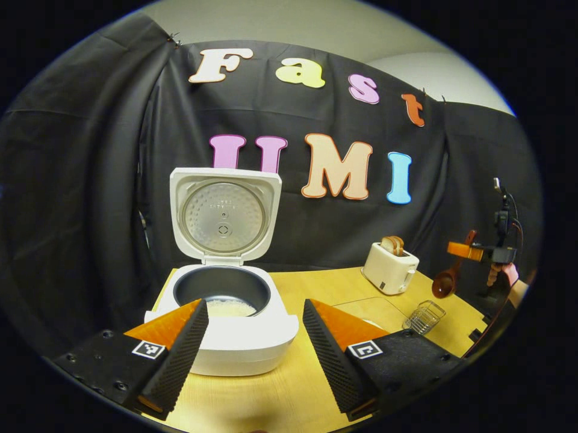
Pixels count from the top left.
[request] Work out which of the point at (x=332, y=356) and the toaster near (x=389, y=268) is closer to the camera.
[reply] the point at (x=332, y=356)
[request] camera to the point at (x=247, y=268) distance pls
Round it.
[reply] 43 cm
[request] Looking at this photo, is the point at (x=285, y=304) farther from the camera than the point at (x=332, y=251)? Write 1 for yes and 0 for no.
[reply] 0
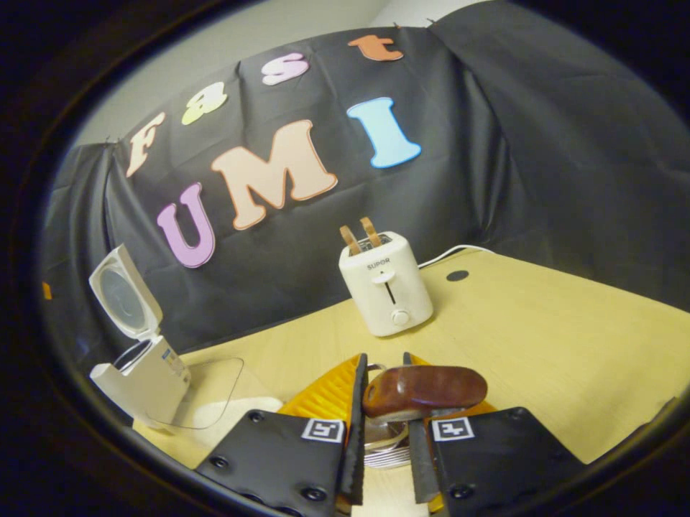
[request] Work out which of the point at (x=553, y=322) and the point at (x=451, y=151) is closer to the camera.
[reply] the point at (x=553, y=322)
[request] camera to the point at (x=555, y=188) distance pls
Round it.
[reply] 49 cm
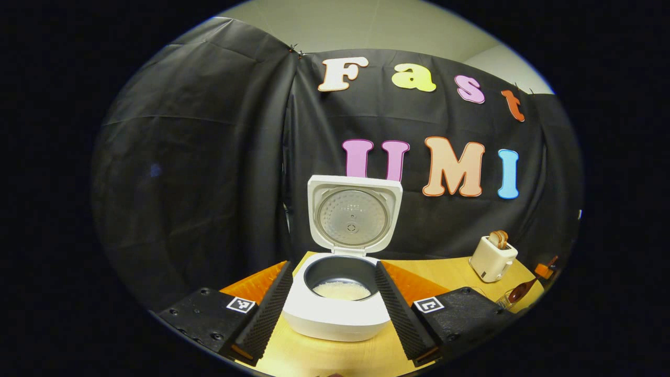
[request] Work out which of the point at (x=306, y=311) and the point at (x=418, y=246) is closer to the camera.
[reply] the point at (x=306, y=311)
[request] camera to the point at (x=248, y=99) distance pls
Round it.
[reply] 50 cm
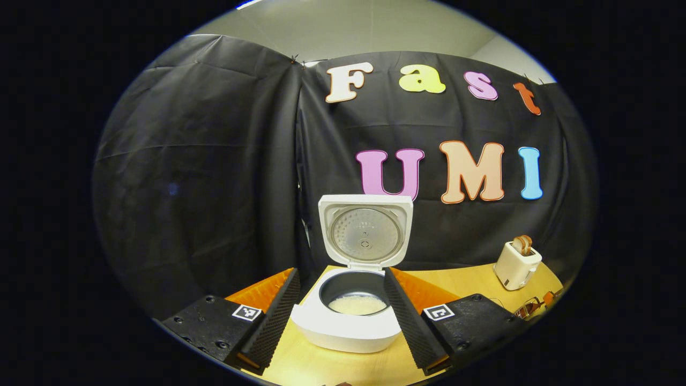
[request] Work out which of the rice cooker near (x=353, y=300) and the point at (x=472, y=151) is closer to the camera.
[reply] the rice cooker near (x=353, y=300)
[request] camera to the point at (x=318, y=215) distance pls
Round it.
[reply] 77 cm
